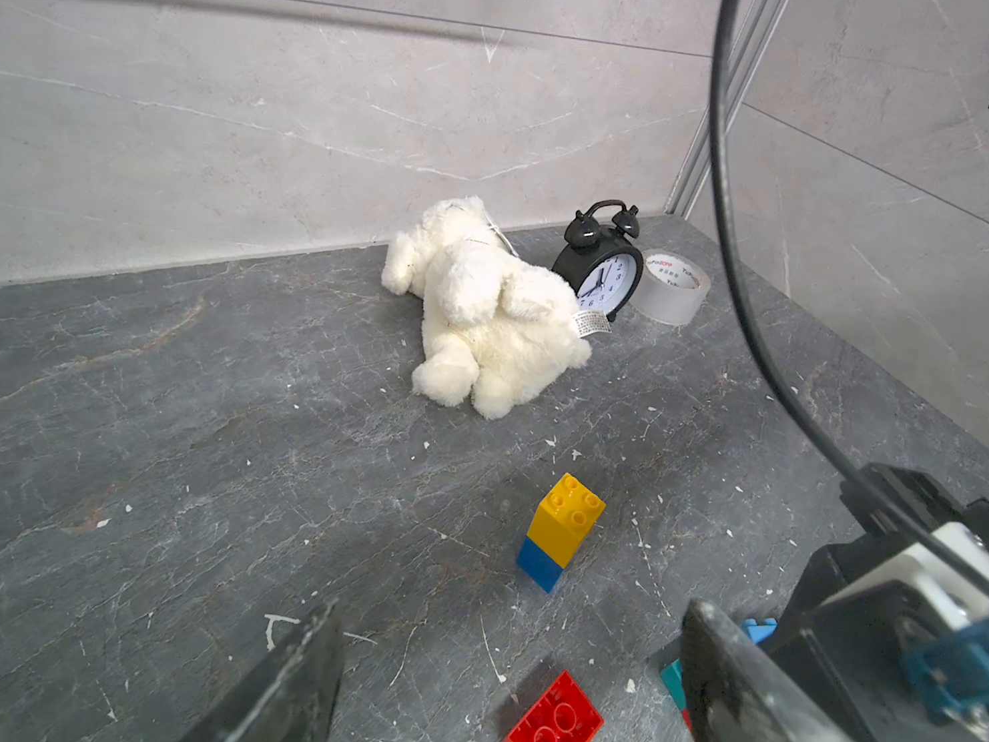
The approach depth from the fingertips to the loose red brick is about 3.1 inches.
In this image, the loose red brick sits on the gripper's right.
